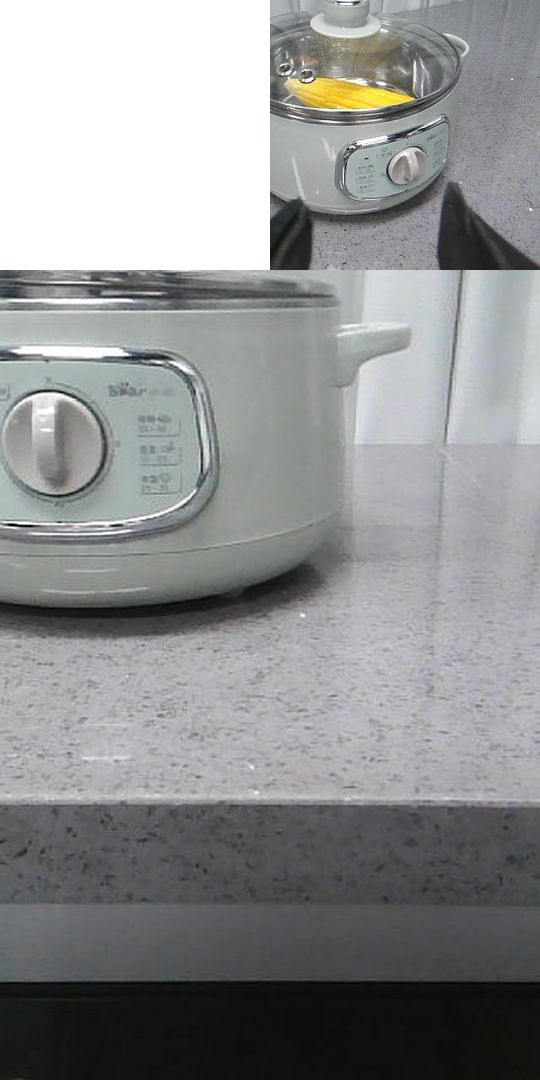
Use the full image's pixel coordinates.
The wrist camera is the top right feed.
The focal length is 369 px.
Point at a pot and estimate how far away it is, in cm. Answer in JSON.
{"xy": [338, 130], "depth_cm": 30.0}
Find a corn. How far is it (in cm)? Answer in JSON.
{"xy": [348, 93], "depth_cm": 41.0}
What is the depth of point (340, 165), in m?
0.317
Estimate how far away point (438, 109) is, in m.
0.331
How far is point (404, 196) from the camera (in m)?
0.366
